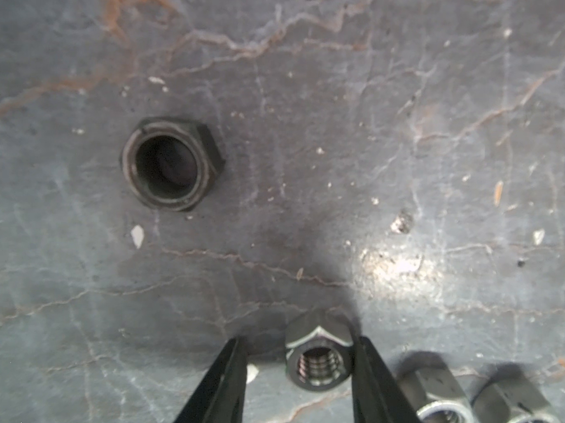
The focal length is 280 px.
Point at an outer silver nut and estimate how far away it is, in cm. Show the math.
Position in the image: (320, 343)
Edge pixels: (285, 349), (352, 352)
Span in the image = sqrt((352 - 285)**2 + (352 - 349)**2) = 67 px
True span ~ 2.2 cm
Depth = focal length * true span / span in the image = 280 * 2.2 / 67 = 9.2 cm
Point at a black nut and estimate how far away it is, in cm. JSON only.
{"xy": [172, 161], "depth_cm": 7.7}
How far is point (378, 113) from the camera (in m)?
0.076
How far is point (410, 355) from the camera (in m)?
0.100
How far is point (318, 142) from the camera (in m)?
0.078
